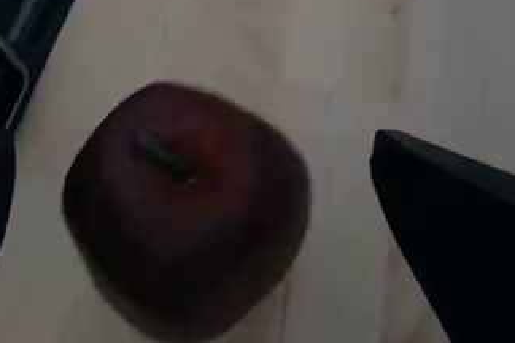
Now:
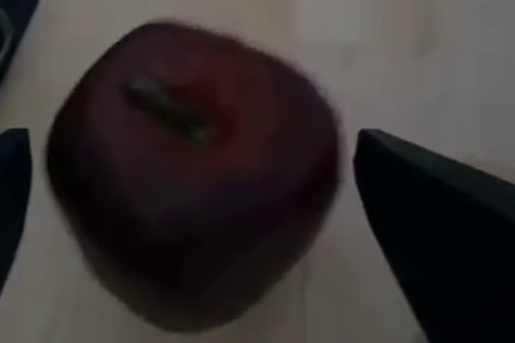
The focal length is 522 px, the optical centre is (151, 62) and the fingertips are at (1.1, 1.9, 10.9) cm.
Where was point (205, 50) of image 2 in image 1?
[198, 111]
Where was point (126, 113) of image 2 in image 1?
[131, 163]
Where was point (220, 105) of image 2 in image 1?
[207, 158]
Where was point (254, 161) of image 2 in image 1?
[236, 203]
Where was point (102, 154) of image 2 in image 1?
[112, 198]
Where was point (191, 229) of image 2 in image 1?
[183, 259]
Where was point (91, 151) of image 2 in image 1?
[102, 196]
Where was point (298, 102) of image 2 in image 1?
[271, 155]
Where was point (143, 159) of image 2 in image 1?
[146, 202]
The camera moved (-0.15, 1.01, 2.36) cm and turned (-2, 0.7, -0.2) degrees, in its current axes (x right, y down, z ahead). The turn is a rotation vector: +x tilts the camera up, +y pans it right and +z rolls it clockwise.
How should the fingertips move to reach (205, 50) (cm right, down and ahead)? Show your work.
In image 1: (198, 111)
Lens distortion: small
With the camera's turn undone = (198, 111) rotated by (2, -0.7, 0.2) degrees = (191, 93)
Disparity in y = 93 - 50 = 43 px
Pixels from centre = 93 - 62 = 31 px
Depth = (focal length * move down - pixels from centre * move ahead) / disparity = (522 * 1.01 - 31 * 2.36) / 43 = (527.22 - 73.16) / 43 = 454.06 / 43 = 10.6 cm
Right of the camera = (x - centre x) * depth / focal length = (205 - 151) * 10.6 / 522 = 1.1 cm
Down from the camera = (y - centre y) * depth / focal length = (50 - 62) * 10.6 / 522 = -0.2 cm
Offset = (right, down, depth) - fingertips = (1.1, -0.2, 10.6) - (1.1, 1.9, 10.9) = (0.0, -2.1, -0.3) cm
Between the fingers? no
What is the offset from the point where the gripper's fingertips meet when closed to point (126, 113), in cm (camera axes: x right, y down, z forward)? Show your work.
In image 1: (131, 163)
Lens distortion: small
With the camera's turn undone = (131, 163) rotated by (2, -0.7, 0.2) degrees = (124, 144)
Disparity in y = 144 - 113 = 31 px
Pixels from centre = 144 - 62 = 82 px
Depth = (focal length * move down - pixels from centre * move ahead) / disparity = (522 * 1.01 - 82 * 2.36) / 31 = (527.22 - 193.52) / 31 = 333.7 / 31 = 10.8 cm
Right of the camera = (x - centre x) * depth / focal length = (126 - 151) * 10.8 / 522 = -0.5 cm
Down from the camera = (y - centre y) * depth / focal length = (113 - 62) * 10.8 / 522 = 1.1 cm
Offset = (right, down, depth) - fingertips = (-0.5, 1.1, 10.8) - (1.1, 1.9, 10.9) = (-1.6, -0.8, -0.1) cm
Between the fingers? yes
